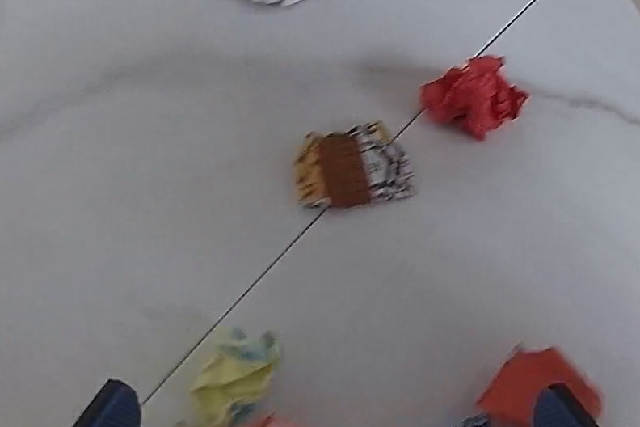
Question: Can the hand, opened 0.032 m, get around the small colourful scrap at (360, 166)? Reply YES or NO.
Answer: NO

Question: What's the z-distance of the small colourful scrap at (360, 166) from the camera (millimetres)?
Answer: 278

